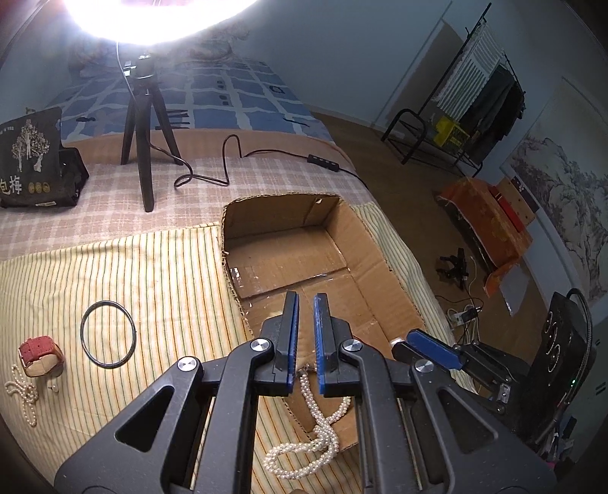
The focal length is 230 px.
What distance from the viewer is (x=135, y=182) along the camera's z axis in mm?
278

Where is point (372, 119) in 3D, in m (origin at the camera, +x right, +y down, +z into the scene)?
(0.604, -1.084, 1.846)

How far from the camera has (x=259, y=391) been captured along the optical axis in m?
0.066

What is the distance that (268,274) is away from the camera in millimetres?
266

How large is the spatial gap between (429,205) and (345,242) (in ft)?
4.370

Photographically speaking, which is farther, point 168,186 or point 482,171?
point 482,171

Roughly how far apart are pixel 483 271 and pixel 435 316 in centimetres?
131.1

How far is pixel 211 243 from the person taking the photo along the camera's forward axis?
0.886 feet

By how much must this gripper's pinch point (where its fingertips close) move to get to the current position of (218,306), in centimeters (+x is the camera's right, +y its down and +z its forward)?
(-9.0, 3.5, 9.7)

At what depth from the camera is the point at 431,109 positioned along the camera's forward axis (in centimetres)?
180.3

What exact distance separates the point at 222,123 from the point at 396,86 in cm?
180.3

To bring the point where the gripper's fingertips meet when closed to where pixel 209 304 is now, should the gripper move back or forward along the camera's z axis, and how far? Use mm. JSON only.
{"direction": "forward", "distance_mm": 94}

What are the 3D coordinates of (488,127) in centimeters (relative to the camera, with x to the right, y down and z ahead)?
(159.0, -97.3, 139.0)

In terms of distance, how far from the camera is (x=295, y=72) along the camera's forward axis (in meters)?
1.300

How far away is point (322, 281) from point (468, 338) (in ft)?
3.028

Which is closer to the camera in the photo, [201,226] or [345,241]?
[201,226]

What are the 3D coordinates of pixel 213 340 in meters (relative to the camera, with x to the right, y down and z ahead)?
(-0.090, 0.100, 0.204)

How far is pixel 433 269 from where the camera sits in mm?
984

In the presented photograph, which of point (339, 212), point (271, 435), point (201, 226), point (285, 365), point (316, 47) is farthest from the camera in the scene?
point (316, 47)

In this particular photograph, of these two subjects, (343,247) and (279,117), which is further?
(279,117)

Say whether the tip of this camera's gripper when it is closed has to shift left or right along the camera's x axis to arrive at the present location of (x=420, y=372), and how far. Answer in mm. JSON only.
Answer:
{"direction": "right", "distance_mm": 38}

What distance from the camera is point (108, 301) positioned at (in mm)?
174

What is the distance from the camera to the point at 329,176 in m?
0.457

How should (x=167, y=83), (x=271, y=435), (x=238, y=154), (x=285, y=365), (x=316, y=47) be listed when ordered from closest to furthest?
(x=285, y=365) < (x=271, y=435) < (x=238, y=154) < (x=167, y=83) < (x=316, y=47)

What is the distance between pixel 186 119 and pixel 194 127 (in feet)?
0.150

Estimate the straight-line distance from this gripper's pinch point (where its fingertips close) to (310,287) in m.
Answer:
0.152

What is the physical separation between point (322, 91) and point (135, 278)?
1759mm
